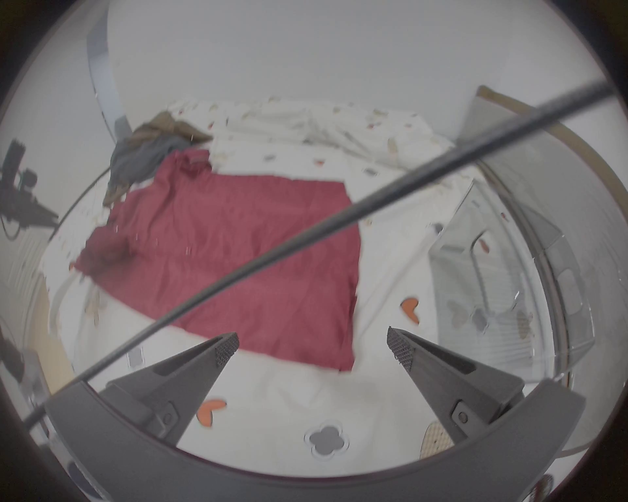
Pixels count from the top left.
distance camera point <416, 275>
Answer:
23.6 centimetres, roughly.
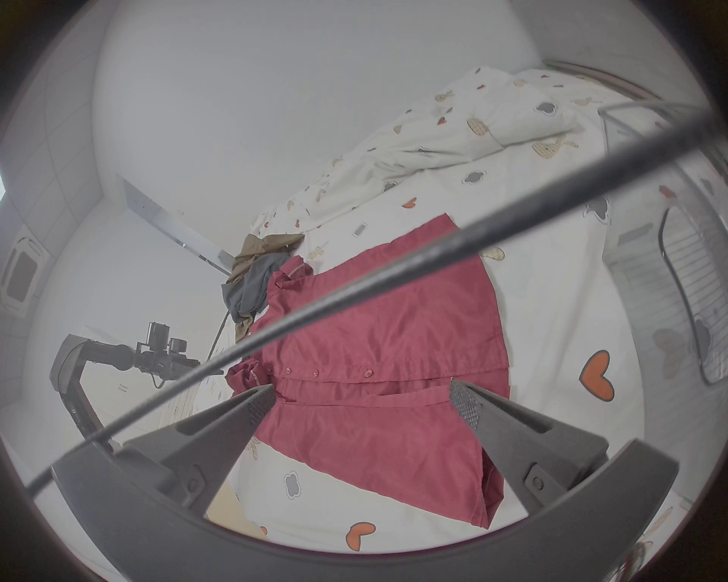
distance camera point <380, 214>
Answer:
45.1 centimetres, roughly.
